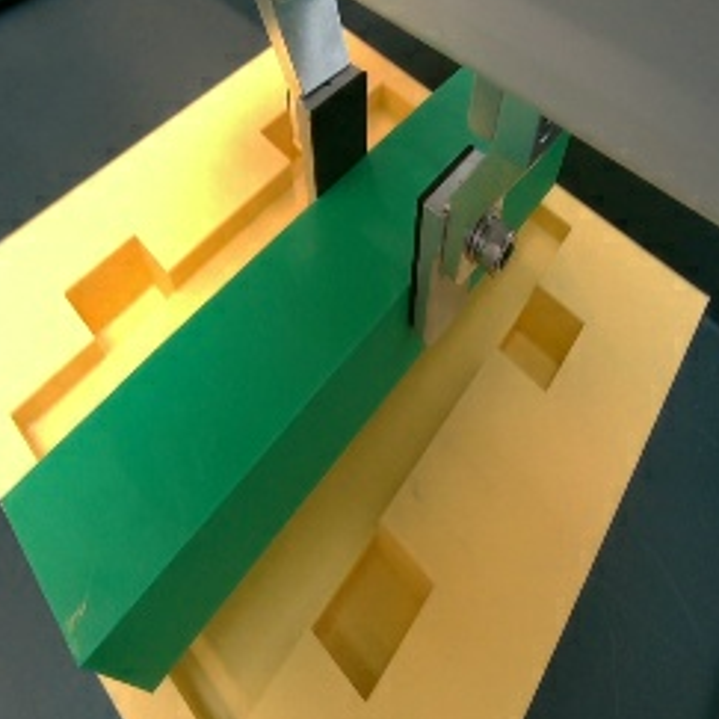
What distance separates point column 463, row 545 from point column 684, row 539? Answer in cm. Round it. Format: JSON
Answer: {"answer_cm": 13}
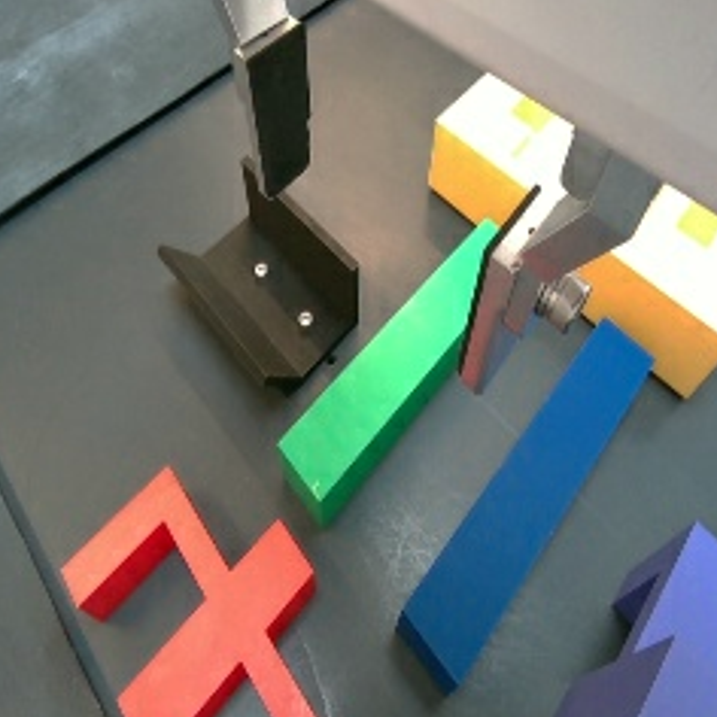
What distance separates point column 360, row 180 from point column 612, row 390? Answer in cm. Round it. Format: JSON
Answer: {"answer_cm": 24}
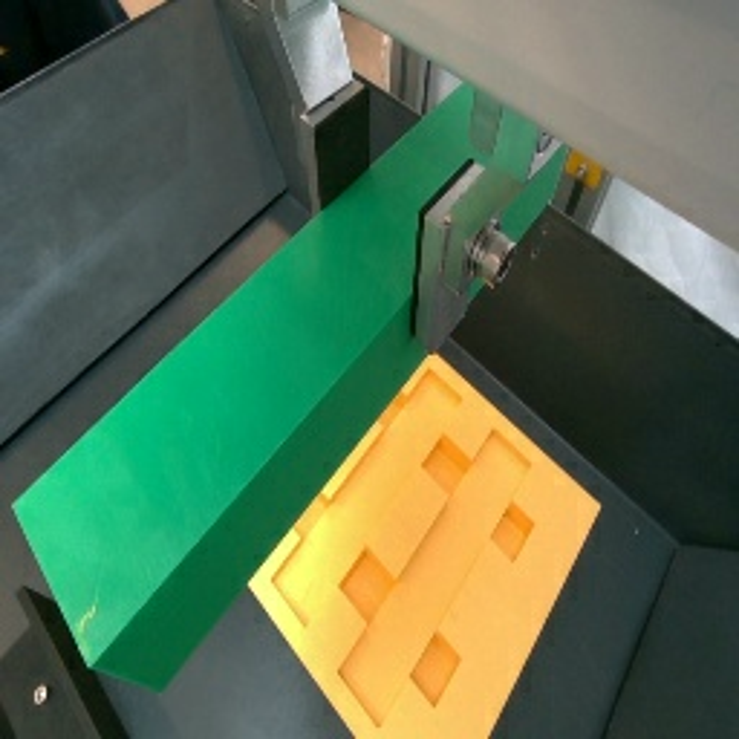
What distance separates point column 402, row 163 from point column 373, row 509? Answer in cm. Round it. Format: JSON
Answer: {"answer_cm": 27}
